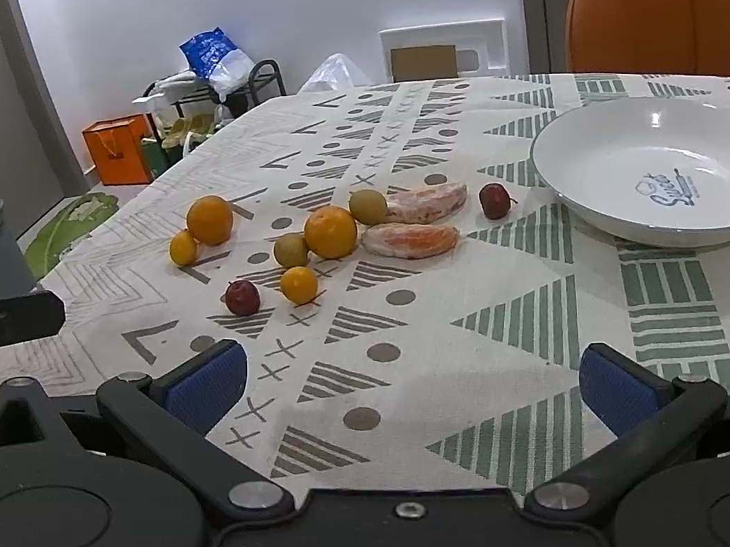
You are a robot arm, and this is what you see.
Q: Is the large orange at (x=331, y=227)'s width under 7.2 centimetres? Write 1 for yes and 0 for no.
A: 1
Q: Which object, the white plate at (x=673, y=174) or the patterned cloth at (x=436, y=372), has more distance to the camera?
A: the white plate
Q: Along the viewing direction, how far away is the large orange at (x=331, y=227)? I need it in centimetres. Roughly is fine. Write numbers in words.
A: thirty-seven centimetres
